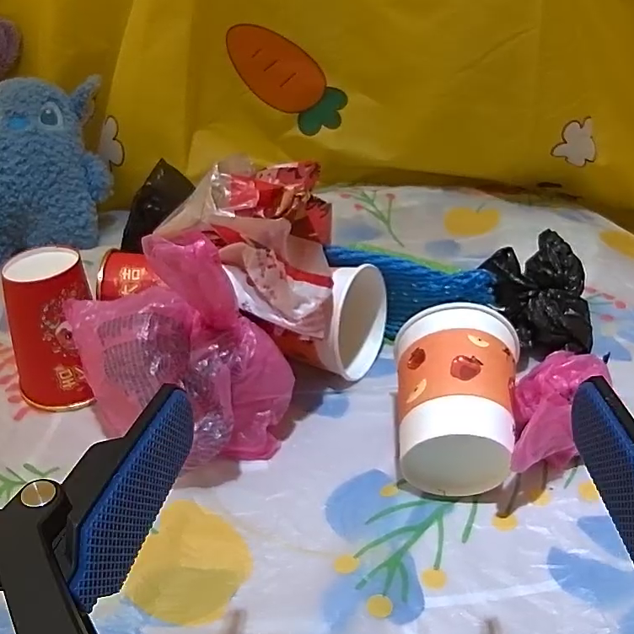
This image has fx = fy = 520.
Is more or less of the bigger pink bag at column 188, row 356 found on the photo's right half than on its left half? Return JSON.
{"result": "less"}
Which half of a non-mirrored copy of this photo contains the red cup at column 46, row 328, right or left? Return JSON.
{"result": "left"}
